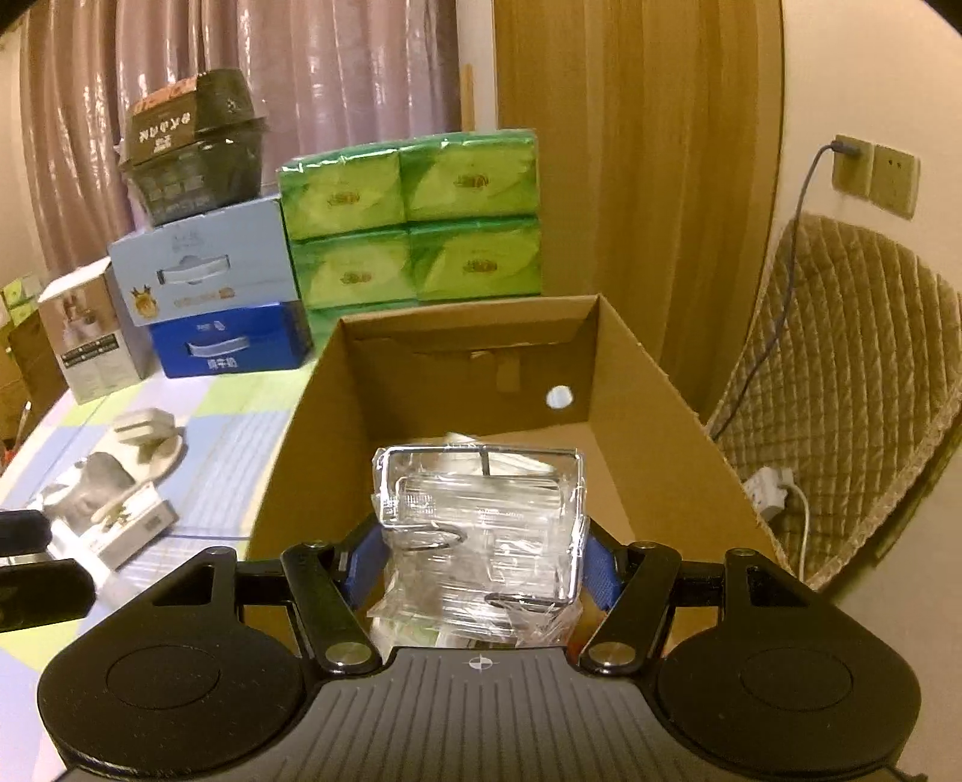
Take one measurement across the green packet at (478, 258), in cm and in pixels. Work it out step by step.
True size ≈ 12.6 cm
Endpoints: (412, 263), (539, 255)
Size in pixels = √((539 − 412)² + (263 − 255)²) = 127 px
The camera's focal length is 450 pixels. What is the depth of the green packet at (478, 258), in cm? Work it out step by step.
Depth = focal length × true size ÷ size in pixels = 450 × 12.6 ÷ 127 = 44.6 cm
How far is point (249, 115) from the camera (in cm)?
37.2
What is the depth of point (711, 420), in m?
0.754
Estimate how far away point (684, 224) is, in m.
0.628
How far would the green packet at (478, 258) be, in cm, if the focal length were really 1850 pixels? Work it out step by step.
Depth = focal length × true size ÷ size in pixels = 1850 × 12.6 ÷ 127 = 183.5 cm
